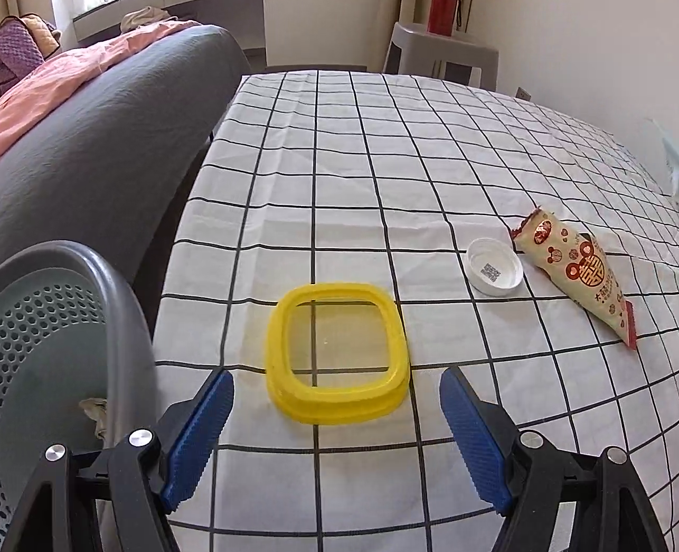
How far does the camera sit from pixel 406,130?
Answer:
0.31 m
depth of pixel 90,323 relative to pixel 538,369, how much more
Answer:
0.07 m
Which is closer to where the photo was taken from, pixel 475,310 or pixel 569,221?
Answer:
Pixel 475,310
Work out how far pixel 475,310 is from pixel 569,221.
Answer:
0.15 m
